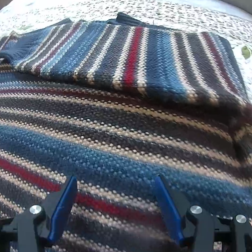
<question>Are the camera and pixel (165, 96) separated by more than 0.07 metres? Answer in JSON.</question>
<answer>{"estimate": true}</answer>
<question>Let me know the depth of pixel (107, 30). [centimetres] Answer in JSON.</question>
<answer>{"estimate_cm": 23.0}</answer>
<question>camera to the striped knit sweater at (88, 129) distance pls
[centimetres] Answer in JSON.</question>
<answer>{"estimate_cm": 15.3}</answer>
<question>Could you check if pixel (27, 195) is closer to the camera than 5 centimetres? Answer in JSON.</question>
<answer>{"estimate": false}</answer>
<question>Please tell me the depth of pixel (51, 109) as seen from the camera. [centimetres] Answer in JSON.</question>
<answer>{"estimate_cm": 16.7}</answer>
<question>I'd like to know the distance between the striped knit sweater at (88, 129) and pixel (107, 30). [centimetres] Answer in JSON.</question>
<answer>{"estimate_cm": 17.5}</answer>
